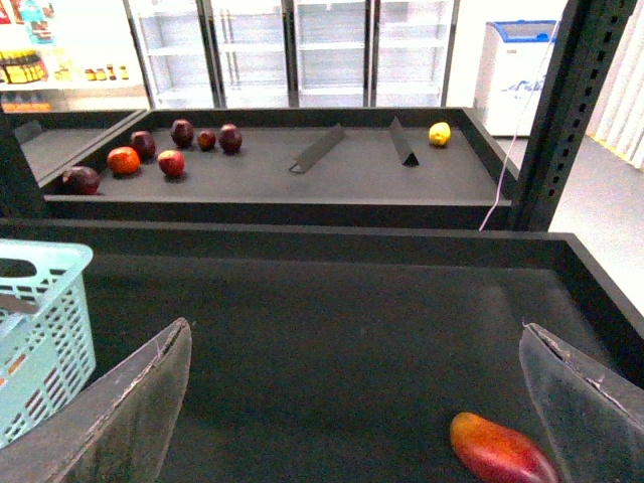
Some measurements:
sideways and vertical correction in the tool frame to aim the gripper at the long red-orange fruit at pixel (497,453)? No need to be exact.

You'd move 18 cm to the right and 34 cm down.

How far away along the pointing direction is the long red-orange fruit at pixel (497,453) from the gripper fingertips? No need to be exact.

Still 19 cm.

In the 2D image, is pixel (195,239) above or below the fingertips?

Pixel (195,239) appears above the fingertips in the 2D image.

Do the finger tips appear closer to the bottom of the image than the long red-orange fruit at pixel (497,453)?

No.

